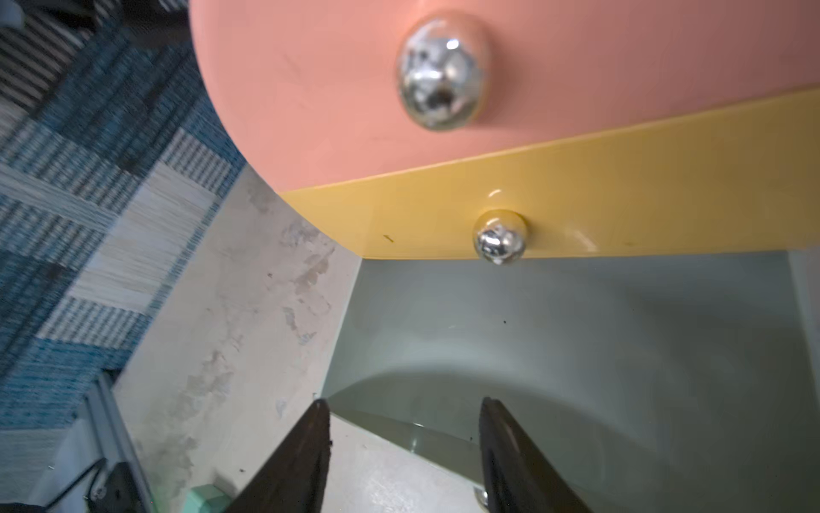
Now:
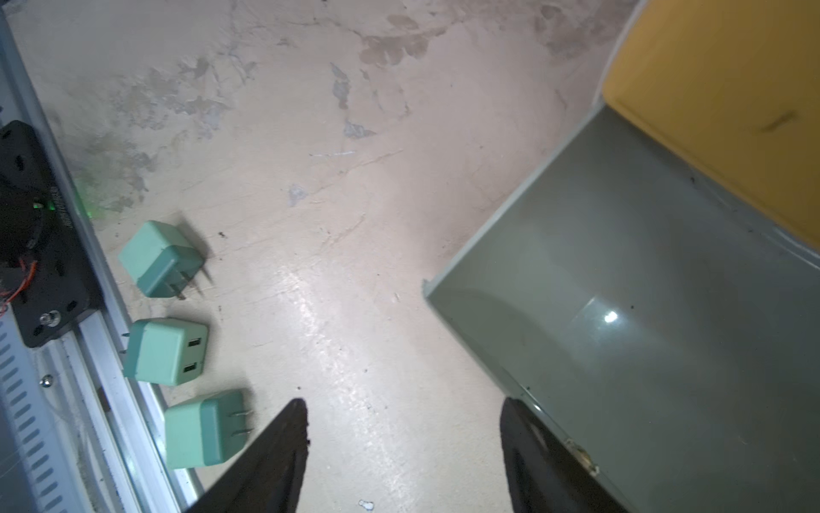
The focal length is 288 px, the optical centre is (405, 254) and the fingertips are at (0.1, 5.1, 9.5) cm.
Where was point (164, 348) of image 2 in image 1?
out of view
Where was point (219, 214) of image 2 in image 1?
[238, 455]
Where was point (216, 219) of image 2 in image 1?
[236, 460]
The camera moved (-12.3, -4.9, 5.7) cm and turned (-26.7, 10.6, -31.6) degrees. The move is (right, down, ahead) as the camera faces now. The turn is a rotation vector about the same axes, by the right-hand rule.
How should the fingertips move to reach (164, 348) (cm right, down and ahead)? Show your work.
Match in image 1: out of view, so can't triangulate
Depth by eye: about 21.4 cm
Right of the camera: about -17.9 cm
Down from the camera: about 6.6 cm
From the fingertips = (right, down, depth) - fingertips = (-17.9, 6.6, 21.4) - (0.1, 5.1, 9.5) = (-18.0, 1.5, 11.9) cm
Would closing now pinch that exact spot? no
